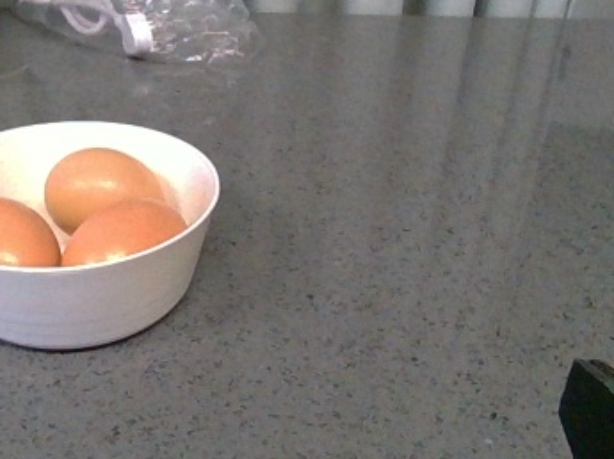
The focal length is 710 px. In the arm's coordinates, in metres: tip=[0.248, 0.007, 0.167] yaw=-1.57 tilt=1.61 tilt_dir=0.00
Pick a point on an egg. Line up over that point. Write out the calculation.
Egg: pixel (2, 232)
Where the gripper would land: below the picture
Gap right in the picture ≈ -0.081 m
Gap up in the picture ≈ 0.143 m
Picture right, in the arm's axes = (cos(yaw), sin(yaw)) = (cos(-1.57), sin(-1.57)) = (0.001, -1.000)
Picture up, in the arm's axes = (-sin(yaw), cos(yaw)) = (1.000, 0.001)
Move = gap right × picture right + gap up × picture up = -0.081 × (0.001, -1.000) + 0.143 × (1.000, 0.001) = (0.143, 0.081) m
New position = tip + move = (0.248, 0.007) + (0.143, 0.081) = (0.391, 0.088) m
Length of the move = √(0.143² + 0.081²) = 0.164 m
Lined up to begin with (within 0.02 m)? 0.164 ≥ 0.02, so no
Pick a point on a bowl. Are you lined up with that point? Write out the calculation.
Bowl: pixel (57, 306)
Where the gripper would land: below the picture
Gap right in the picture ≈ -0.058 m
Gap up in the picture ≈ 0.118 m
Picture right, in the arm's axes = (cos(yaw), sin(yaw)) = (cos(-1.57), sin(-1.57)) = (0.001, -1.000)
Picture up, in the arm's axes = (-sin(yaw), cos(yaw)) = (1.000, 0.001)
Move = gap right × picture right + gap up × picture up = -0.058 × (0.001, -1.000) + 0.118 × (1.000, 0.001) = (0.118, 0.058) m
New position = tip + move = (0.248, 0.007) + (0.118, 0.058) = (0.366, 0.065) m
Length of the move = √(0.118² + 0.058²) = 0.131 m
Lined up (within 0.02 m)? 0.131 ≥ 0.02, so no
